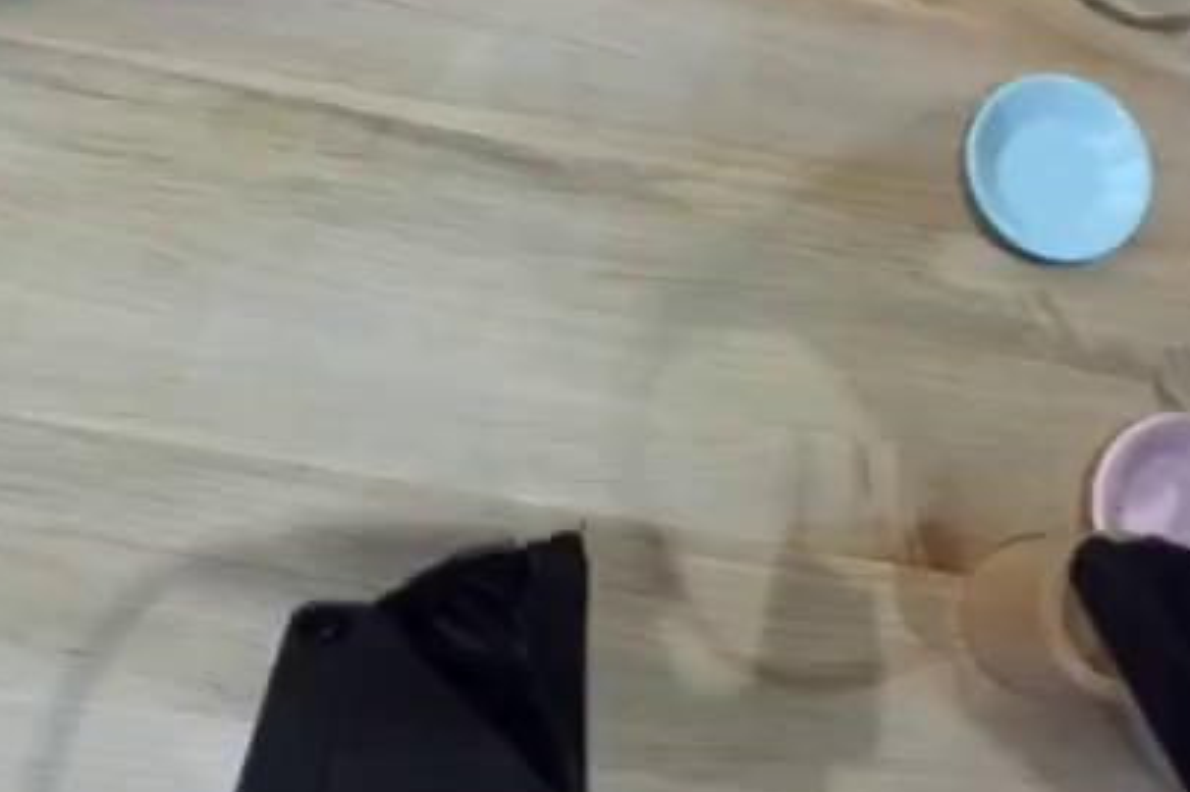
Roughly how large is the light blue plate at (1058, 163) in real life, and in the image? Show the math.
Physical span ~ 7.8 cm
Opposite edges: (1057, 75), (1057, 260)
Apparent span = 260 - 75 = 185 px
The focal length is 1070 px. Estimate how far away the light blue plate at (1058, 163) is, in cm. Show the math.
Distance from the camera = focal length * physical span / apparent span = 1070 * 7.8 / 185 = 45.1 cm
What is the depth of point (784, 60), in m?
0.44
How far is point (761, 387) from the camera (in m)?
0.42
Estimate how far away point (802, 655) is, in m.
0.41
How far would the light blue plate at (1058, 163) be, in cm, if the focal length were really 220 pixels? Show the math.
Distance from the camera = focal length * physical span / apparent span = 220 * 7.8 / 185 = 9.3 cm
